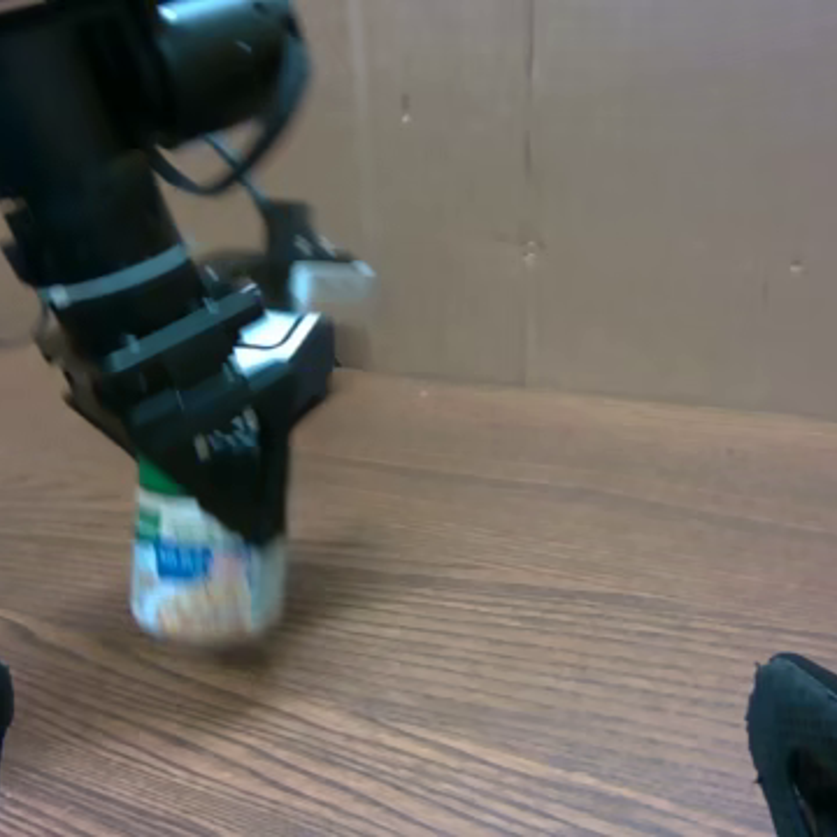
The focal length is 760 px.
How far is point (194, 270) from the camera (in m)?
0.28
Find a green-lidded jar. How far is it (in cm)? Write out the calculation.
Position in the image: (205, 577)
Edges: (133, 551), (284, 560)
Size in pixels = sqrt((284 - 133)^2 + (560 - 551)^2) = 151 px
Actual size ≈ 6.3 cm
Distance = focal length * actual size / size in pixels = 760 * 6.3 / 151 = 31.7 cm
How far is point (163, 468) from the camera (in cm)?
26.4
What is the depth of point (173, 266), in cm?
27.4
